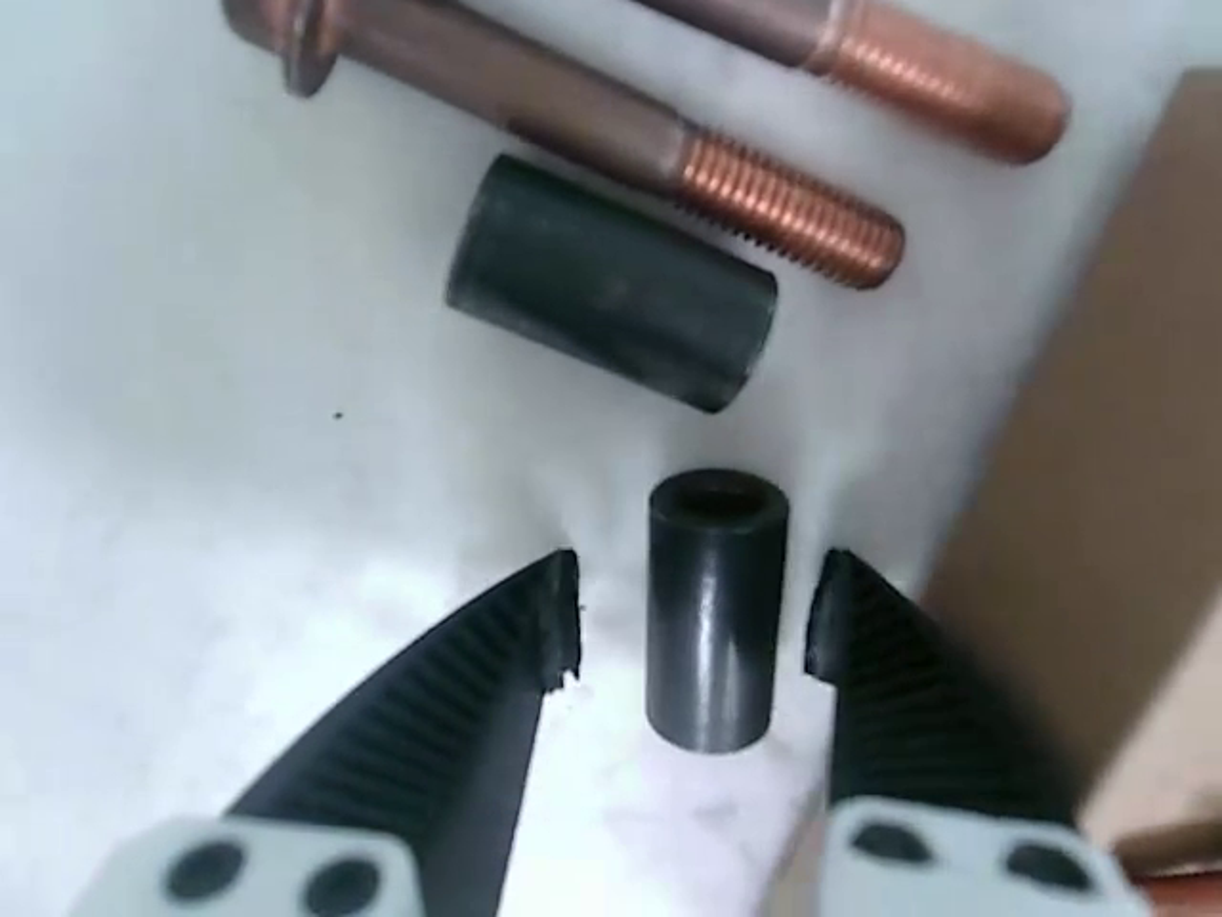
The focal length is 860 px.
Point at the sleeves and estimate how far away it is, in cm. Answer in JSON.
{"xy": [613, 285], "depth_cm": 11.3}
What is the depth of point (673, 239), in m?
0.116
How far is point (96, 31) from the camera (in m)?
0.109
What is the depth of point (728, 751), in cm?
14.6
